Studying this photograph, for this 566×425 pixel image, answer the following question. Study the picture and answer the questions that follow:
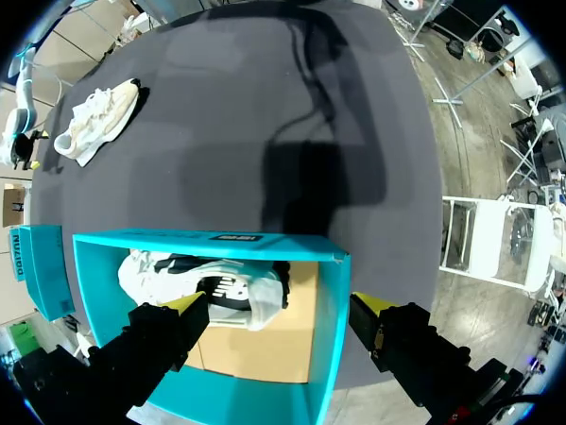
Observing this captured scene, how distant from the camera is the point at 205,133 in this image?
30.5 centimetres

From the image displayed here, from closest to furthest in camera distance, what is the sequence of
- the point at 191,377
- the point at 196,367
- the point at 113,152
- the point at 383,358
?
1. the point at 383,358
2. the point at 191,377
3. the point at 196,367
4. the point at 113,152

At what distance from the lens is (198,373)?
0.278 m

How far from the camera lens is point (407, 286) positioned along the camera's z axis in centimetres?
28.2

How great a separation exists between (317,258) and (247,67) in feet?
1.186

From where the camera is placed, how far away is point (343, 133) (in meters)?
0.294

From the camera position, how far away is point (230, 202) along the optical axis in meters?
0.300

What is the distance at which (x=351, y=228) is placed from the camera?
0.951 ft

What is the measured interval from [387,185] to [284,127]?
188 mm

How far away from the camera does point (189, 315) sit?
80 millimetres

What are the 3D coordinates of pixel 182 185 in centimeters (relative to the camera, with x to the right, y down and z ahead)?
(-16.8, -4.7, 30.5)

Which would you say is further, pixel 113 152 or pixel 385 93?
pixel 113 152

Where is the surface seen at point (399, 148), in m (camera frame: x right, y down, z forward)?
(0.199, -0.111, 0.289)

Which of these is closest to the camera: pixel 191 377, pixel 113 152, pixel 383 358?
pixel 383 358

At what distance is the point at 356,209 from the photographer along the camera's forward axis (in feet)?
0.952

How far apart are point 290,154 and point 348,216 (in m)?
0.129

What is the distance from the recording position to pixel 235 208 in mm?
299

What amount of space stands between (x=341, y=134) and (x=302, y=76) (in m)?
0.133

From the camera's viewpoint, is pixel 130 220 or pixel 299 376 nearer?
pixel 299 376

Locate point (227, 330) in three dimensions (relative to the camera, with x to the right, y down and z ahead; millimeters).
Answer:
(-95, 201, 291)

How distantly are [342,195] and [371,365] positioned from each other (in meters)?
0.337

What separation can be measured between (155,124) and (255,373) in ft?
1.720
